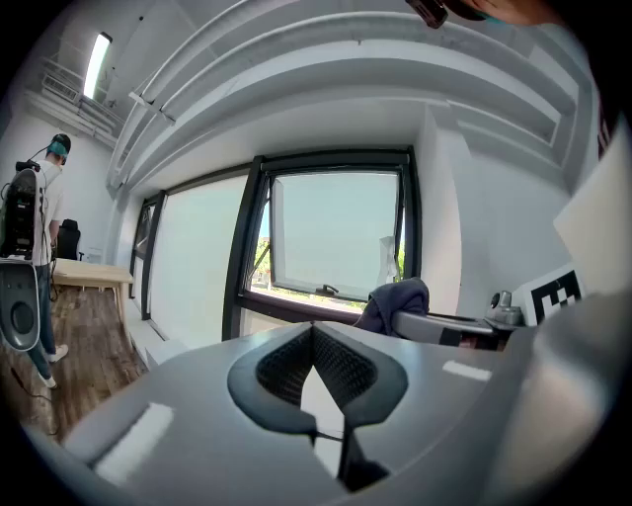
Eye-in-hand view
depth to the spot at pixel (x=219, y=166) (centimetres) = 96
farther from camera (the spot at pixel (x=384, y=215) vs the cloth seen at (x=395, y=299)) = spot at pixel (x=384, y=215)
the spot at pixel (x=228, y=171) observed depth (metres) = 0.98
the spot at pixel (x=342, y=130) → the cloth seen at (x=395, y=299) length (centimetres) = 81
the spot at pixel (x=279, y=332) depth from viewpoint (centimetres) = 9
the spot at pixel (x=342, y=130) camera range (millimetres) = 613
